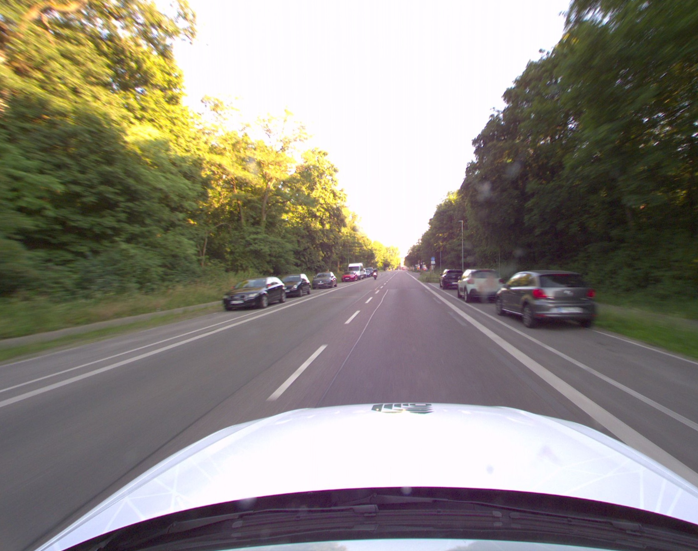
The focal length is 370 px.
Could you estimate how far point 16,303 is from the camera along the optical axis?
44.8 ft

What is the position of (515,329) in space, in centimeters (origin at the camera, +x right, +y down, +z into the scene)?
(400, 129, 834)

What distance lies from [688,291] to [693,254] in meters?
1.46

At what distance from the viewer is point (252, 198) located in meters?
35.5

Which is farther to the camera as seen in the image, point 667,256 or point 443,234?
point 443,234

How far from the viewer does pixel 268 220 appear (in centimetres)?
3912

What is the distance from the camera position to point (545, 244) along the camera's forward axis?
71.5ft

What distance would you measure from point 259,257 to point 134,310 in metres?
21.2

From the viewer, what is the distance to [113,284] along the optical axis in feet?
58.2

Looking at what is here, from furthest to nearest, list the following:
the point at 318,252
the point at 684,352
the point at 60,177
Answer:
the point at 318,252, the point at 60,177, the point at 684,352

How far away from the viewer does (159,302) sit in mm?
19634

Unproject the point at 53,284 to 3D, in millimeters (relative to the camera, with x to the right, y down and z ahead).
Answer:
(-11412, 301, 16110)

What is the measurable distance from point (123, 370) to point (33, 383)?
1151 mm

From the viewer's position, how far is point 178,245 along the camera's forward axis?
2472cm

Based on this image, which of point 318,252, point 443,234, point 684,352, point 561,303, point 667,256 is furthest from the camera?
point 443,234

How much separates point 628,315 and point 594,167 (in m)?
6.05

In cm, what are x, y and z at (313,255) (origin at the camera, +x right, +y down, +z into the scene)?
(-492, -312, 5645)

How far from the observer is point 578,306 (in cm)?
812

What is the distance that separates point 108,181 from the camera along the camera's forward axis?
20627 mm

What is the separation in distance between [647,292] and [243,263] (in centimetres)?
3156

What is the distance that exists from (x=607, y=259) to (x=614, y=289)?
236 cm

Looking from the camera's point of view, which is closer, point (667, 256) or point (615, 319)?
point (615, 319)

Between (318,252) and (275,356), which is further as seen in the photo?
(318,252)
